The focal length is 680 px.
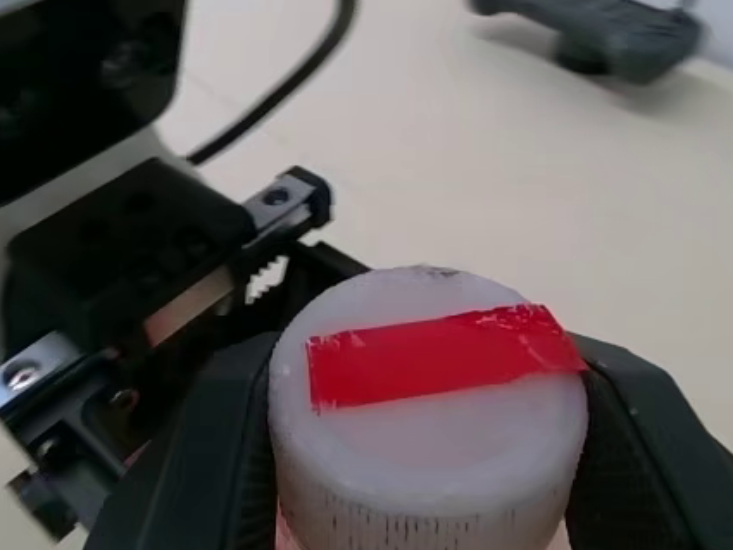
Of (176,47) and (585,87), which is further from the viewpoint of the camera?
(585,87)

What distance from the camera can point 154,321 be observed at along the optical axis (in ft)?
0.405

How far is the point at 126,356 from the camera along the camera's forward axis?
12.3 centimetres

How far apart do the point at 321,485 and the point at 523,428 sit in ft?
0.075

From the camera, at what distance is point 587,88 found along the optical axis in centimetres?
58.2

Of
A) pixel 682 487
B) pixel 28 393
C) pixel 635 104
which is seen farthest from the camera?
pixel 635 104

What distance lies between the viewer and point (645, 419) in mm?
71

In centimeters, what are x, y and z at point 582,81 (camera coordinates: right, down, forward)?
(18.6, -16.7, 59.3)

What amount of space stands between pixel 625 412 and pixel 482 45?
618 mm

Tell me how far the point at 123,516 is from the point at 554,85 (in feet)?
1.917

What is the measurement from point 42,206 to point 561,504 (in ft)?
0.351

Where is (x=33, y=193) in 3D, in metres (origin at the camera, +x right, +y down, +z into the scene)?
(-0.063, -0.015, 0.126)

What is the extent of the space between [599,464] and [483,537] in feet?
0.051

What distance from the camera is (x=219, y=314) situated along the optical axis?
0.140 meters

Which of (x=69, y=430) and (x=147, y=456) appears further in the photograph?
(x=69, y=430)

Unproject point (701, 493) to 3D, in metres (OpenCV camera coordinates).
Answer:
(0.031, 0.020, 0.063)

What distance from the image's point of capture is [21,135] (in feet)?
0.347

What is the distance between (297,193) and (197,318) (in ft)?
0.116

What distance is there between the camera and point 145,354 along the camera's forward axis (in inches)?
4.97

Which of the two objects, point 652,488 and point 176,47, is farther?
point 176,47

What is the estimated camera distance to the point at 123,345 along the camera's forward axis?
12.1 centimetres

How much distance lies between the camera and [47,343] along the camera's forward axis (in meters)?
0.122

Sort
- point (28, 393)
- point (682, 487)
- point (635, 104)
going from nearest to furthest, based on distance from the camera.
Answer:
point (682, 487) → point (28, 393) → point (635, 104)
